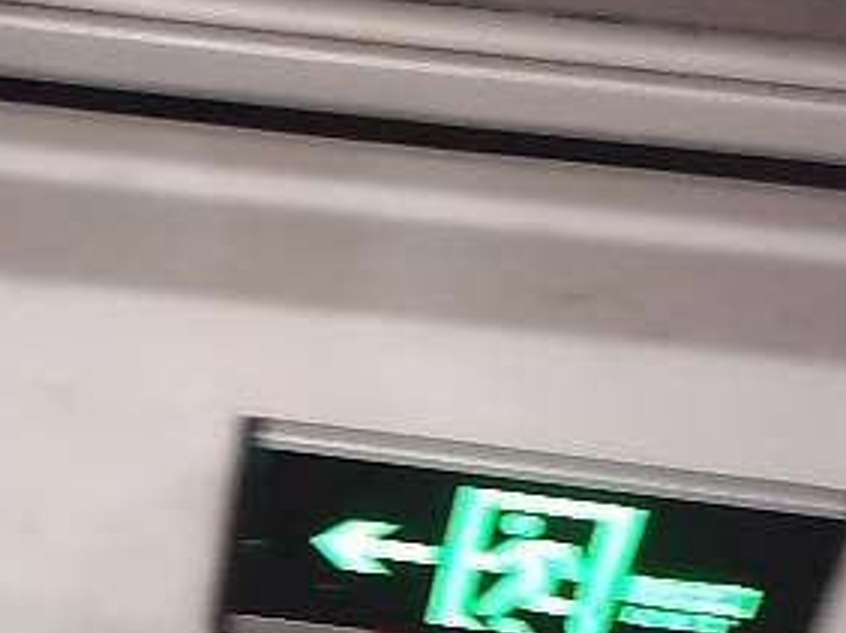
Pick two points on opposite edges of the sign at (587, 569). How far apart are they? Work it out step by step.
Physical size ~ 33.7 cm
Edges: (232, 525), (824, 599)
Apparent size = sqrt((824 - 232)**2 + (599 - 525)**2) = 597 px
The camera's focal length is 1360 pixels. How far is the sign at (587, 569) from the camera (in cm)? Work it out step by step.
Distance = focal length * physical size / apparent size = 1360 * 33.7 / 597 = 76.8 cm
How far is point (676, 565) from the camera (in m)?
0.767
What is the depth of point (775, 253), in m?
0.606
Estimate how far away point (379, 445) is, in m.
0.718
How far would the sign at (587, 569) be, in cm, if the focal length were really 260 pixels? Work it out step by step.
Distance = focal length * physical size / apparent size = 260 * 33.7 / 597 = 14.7 cm
